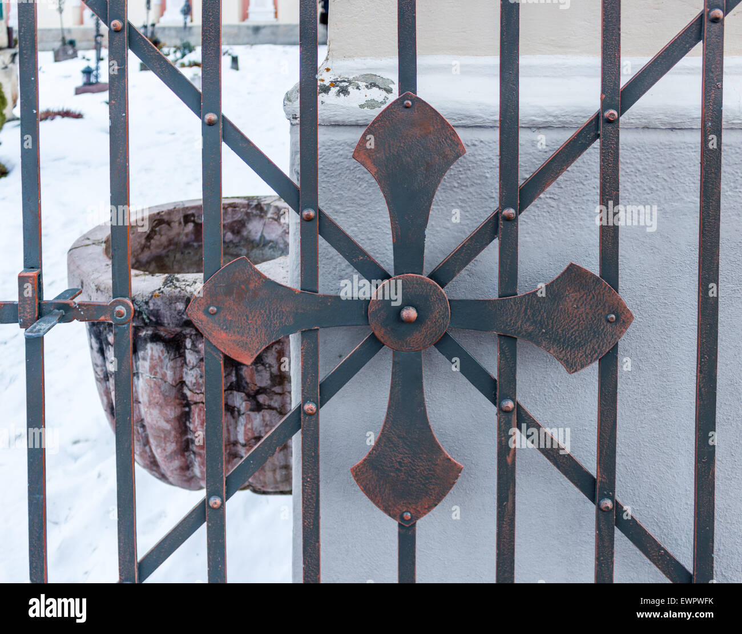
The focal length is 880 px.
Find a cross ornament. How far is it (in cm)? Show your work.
Pixel: (417, 319)
Edges: (224, 267), (595, 359)
Size in the image = √((595 - 224)² + (359 - 267)²) = 382 px
True size ≈ 44.4 cm
Distance = focal length × true size / size in the image = 880 × 44.4 / 382 = 102.3 cm
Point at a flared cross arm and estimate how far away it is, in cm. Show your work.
Pixel: (554, 317)
Edges: (452, 313), (633, 319)
Size in the image = √((633 - 452)² + (319 - 313)²) = 181 px
True size ≈ 21.1 cm
Distance = focal length × true size / size in the image = 880 × 21.1 / 181 = 102.6 cm
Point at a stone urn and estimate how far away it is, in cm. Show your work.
Pixel: (185, 343)
Edges: (165, 205), (203, 485)
Size in the image = √((203 - 165)² + (485 - 205)²) = 283 px
True size ≈ 46.8 cm
Distance = focal length × true size / size in the image = 880 × 46.8 / 283 = 145.5 cm
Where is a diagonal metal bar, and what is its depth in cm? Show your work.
Pixel: (567, 464)
Edges: (442, 337), (689, 582)
Size in the image = √((689 - 442)² + (582 - 337)²) = 348 px
True size ≈ 40.5 cm
Distance = focal length × true size / size in the image = 880 × 40.5 / 348 = 102.4 cm
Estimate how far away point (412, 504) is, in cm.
103.6
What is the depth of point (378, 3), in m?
1.09
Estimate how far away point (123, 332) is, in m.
1.00
